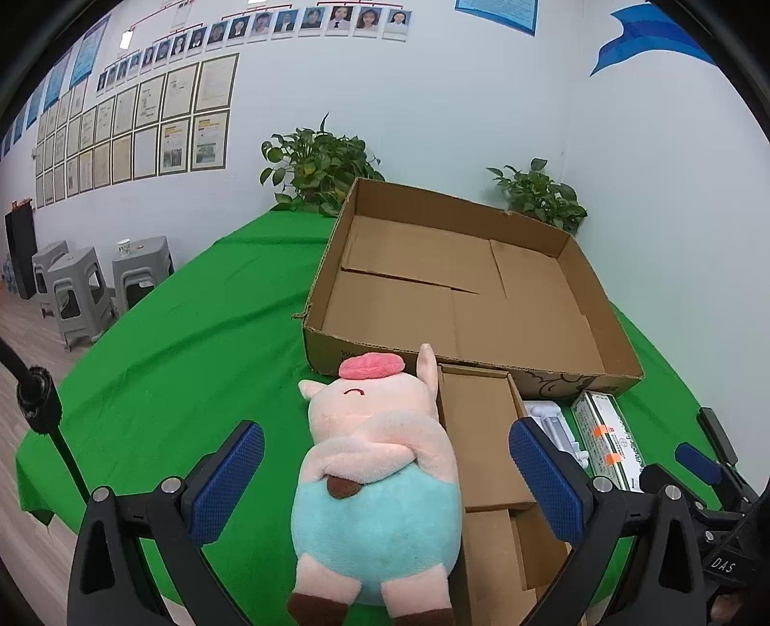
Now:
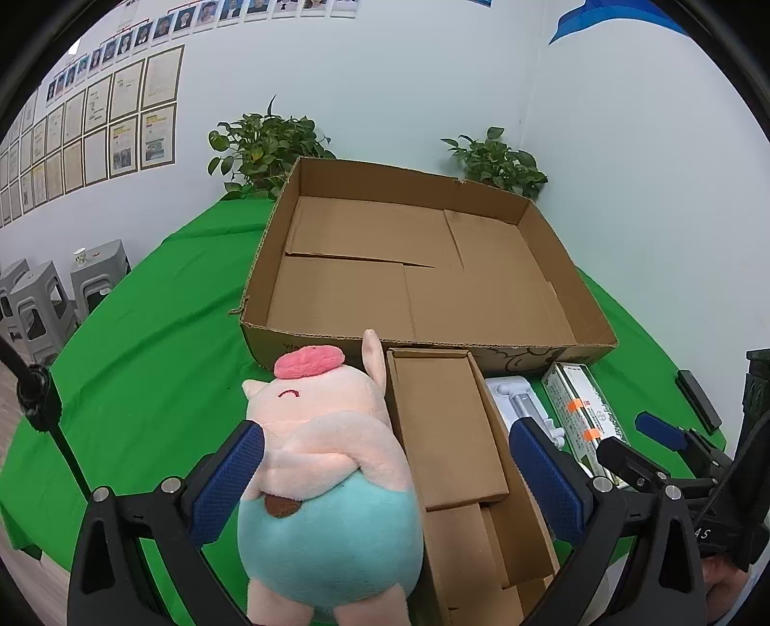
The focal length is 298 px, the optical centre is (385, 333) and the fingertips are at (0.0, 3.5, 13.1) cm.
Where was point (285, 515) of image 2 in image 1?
[346, 496]
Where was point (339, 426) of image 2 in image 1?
[403, 421]
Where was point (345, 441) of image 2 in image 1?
[408, 434]
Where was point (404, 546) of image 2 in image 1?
[451, 529]
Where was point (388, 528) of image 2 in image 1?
[438, 512]
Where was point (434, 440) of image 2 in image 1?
[473, 449]
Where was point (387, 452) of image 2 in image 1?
[442, 446]
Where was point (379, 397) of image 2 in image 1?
[433, 402]
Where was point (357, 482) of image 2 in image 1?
[413, 472]
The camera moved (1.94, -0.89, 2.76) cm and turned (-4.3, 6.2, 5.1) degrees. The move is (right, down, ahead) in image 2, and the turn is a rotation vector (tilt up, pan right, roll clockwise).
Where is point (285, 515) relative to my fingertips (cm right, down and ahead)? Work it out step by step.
Match in image 1: (346, 496)
Lens distortion: too large to triangulate
Depth by eye ≈ 11.8 cm
Right of the camera ≈ -4.9 cm
Down from the camera ≈ 8.7 cm
From the fingertips = (right, down, depth) − fingertips = (-4.9, 8.7, 11.8) − (0.0, 3.5, 13.1) = (-4.9, 5.2, -1.3) cm
Would closing now pinch that exact spot? no
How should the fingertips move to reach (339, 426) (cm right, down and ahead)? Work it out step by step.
Match in image 1: (403, 421)
Lens distortion: too large to triangulate
Depth by eye ≈ 14.4 cm
Right of the camera ≈ -2.4 cm
Down from the camera ≈ 4.7 cm
From the fingertips = (right, down, depth) − fingertips = (-2.4, 4.7, 14.4) − (0.0, 3.5, 13.1) = (-2.4, 1.2, 1.3) cm
Would closing now pinch that exact spot? maybe
